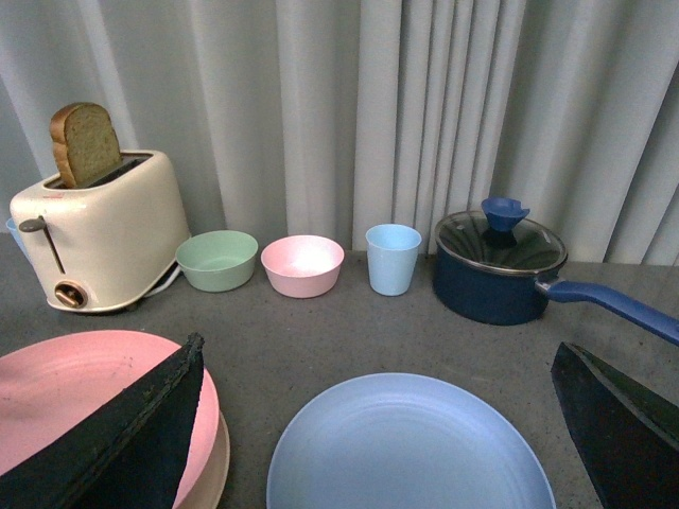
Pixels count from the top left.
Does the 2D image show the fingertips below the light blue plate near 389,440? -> No.
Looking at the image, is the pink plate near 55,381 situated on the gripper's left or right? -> Pretty sure it's left.
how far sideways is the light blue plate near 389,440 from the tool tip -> For the light blue plate near 389,440: 0.038m to the right.
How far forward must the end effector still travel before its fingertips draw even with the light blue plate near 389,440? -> 0.176m.
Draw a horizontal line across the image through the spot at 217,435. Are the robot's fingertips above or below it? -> The robot's fingertips appear above the spot at 217,435 in the image.
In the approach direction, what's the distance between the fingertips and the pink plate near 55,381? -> Approximately 0.213m.
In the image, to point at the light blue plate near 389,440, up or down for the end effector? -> The answer is down.
